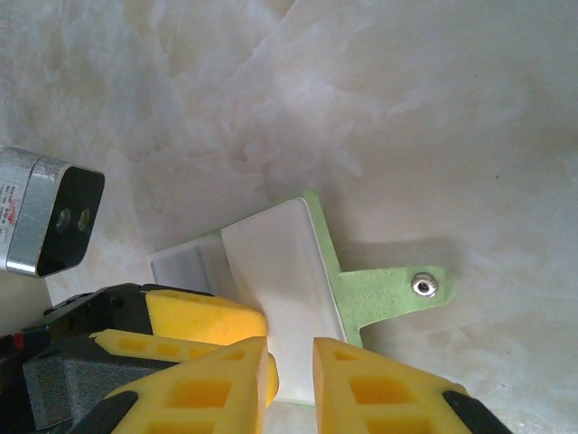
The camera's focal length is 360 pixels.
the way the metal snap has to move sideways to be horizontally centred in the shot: left.
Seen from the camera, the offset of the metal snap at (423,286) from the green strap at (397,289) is 1 cm right, 0 cm up and 0 cm back.
